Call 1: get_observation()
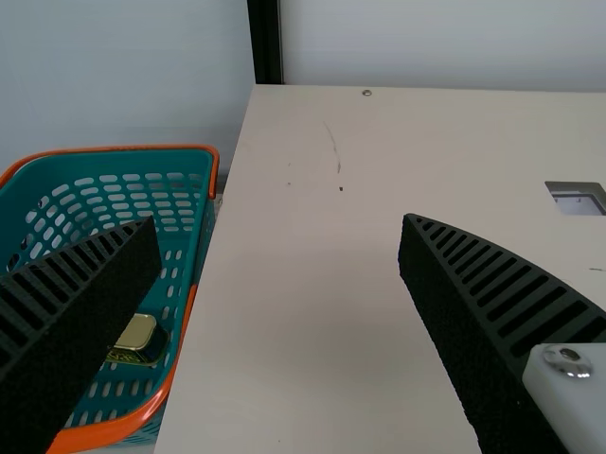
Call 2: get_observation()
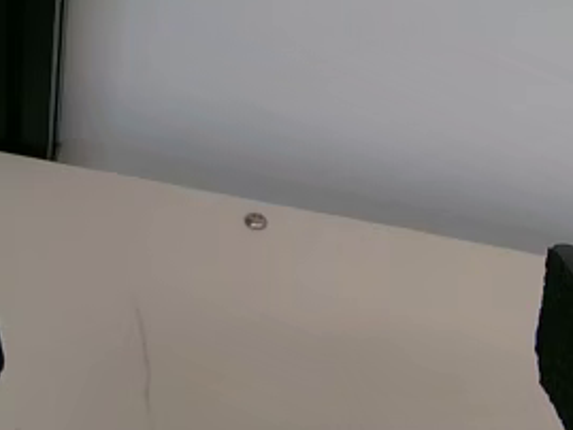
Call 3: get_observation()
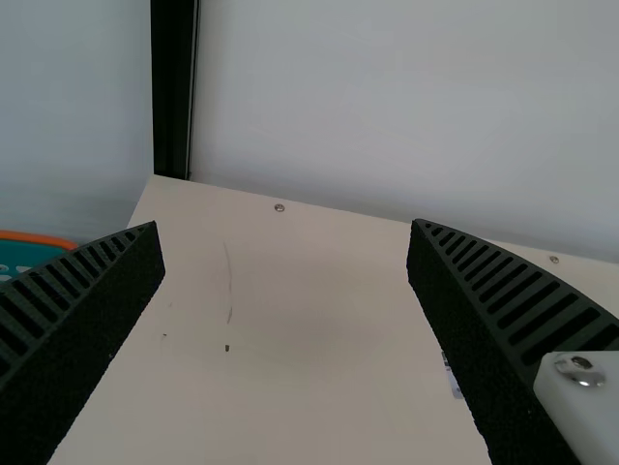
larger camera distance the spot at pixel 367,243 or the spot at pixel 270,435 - the spot at pixel 367,243
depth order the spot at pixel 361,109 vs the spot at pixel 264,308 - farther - the spot at pixel 361,109
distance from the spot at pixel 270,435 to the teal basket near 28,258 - 351 mm
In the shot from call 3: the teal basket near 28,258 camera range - 439 mm
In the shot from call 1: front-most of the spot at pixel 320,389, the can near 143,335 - the spot at pixel 320,389
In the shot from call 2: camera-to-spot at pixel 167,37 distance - 498 mm
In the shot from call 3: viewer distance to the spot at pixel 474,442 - 357 mm
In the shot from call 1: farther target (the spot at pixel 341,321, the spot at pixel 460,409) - the spot at pixel 341,321
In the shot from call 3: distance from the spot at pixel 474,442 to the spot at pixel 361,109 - 385 mm
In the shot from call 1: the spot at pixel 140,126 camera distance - 683 mm
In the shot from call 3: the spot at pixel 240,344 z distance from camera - 361 mm
